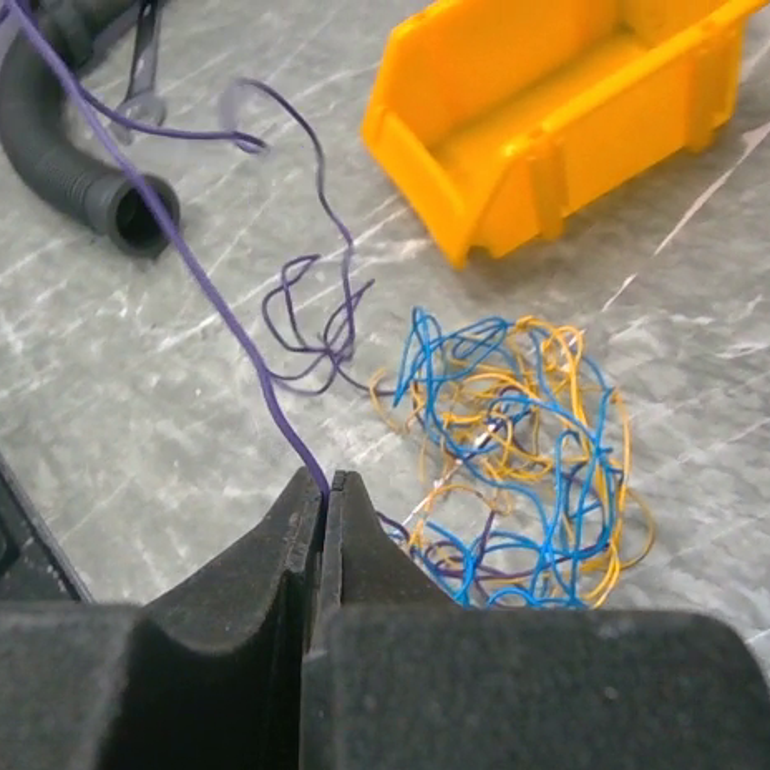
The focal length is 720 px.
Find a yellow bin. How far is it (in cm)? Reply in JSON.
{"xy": [584, 98], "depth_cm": 32.0}
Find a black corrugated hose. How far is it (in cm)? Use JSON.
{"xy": [82, 186], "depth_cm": 46.7}
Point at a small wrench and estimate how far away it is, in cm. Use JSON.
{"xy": [145, 108], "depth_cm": 55.9}
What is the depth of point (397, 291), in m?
0.407
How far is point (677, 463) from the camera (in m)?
0.316
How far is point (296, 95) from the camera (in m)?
0.509
